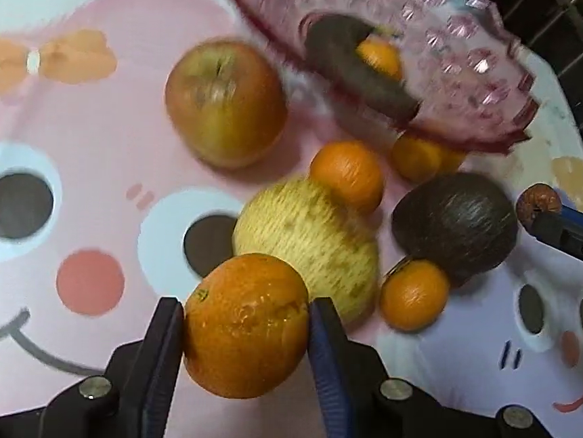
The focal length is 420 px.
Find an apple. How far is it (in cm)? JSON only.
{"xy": [224, 93], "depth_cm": 19.4}
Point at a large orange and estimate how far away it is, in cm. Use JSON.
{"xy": [246, 316], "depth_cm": 10.7}
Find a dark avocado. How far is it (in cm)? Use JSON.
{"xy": [457, 221], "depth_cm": 18.7}
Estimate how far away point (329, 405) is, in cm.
8.7
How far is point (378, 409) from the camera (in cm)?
7.3
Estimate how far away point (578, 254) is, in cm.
17.7
